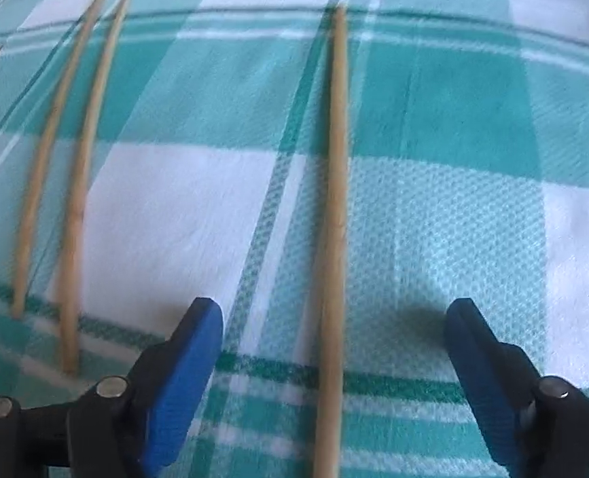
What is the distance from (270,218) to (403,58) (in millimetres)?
97

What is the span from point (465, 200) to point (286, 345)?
0.078m

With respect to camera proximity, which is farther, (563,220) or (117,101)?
(117,101)

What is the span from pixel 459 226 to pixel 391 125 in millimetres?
49

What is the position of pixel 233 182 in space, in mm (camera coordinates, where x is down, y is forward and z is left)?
(-21, 153, 23)

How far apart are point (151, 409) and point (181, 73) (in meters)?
0.160

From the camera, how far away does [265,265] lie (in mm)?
138

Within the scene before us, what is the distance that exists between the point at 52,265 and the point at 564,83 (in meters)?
0.236

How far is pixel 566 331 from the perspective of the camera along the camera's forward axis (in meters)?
0.112

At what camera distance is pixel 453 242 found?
131 mm

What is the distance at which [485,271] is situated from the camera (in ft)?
0.412

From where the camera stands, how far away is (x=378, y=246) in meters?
0.135

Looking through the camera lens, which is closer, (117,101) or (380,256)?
(380,256)

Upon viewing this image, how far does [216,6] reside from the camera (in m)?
0.208

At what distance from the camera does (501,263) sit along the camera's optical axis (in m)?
0.126

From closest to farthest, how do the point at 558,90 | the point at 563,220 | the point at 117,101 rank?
the point at 563,220
the point at 558,90
the point at 117,101

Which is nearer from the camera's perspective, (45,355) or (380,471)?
(380,471)

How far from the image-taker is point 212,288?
0.136m

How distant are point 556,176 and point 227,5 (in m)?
0.190

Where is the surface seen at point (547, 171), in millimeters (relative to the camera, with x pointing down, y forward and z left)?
(-24, 137, -96)

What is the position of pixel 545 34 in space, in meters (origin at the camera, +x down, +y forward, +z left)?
(-0.104, 0.169, -0.129)

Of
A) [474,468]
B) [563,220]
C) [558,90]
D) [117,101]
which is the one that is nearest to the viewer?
[474,468]

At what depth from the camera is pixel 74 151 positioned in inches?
6.78
